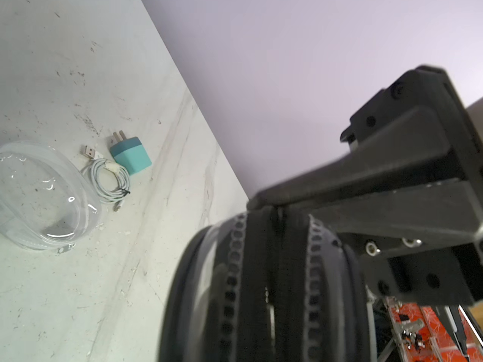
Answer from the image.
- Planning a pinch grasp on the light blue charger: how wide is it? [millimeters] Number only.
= 44
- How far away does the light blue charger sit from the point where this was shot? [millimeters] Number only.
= 373
